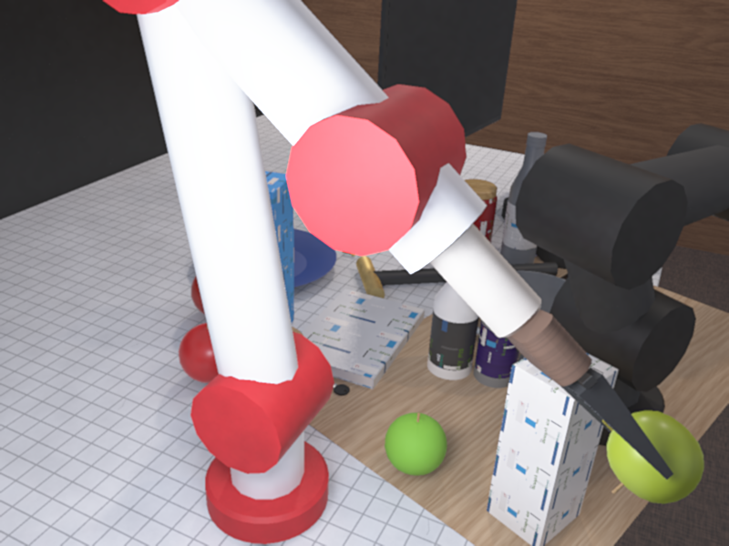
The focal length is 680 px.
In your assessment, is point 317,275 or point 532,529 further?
point 317,275

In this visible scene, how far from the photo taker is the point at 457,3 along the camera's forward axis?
1.204 m

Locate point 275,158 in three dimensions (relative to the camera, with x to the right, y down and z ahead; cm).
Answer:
(-21.4, -27.5, 164.5)

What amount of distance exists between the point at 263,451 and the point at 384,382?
307 mm

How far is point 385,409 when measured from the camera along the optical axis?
2.747 feet

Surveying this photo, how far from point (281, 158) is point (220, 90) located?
1.161m

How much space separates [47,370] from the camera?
34.50 inches

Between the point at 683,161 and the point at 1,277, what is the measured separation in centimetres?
99.2

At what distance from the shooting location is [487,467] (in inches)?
29.80

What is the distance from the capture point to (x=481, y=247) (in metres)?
0.472

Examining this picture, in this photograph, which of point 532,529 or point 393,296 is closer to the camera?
point 532,529

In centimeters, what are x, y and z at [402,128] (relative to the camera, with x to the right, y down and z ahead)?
(2.4, -9.1, 43.0)

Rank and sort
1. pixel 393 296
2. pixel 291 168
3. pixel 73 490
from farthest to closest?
pixel 393 296, pixel 73 490, pixel 291 168

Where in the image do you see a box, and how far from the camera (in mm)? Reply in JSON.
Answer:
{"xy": [543, 454], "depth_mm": 617}

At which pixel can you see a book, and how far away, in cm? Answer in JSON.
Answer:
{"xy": [363, 335], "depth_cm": 94.9}

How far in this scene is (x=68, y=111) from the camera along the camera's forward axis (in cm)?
135.2

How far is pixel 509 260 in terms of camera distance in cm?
117.8

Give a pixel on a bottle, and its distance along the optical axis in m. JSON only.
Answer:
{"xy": [452, 335], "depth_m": 0.863}

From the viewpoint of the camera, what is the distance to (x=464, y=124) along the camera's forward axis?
1.379 meters

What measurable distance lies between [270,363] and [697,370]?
642mm
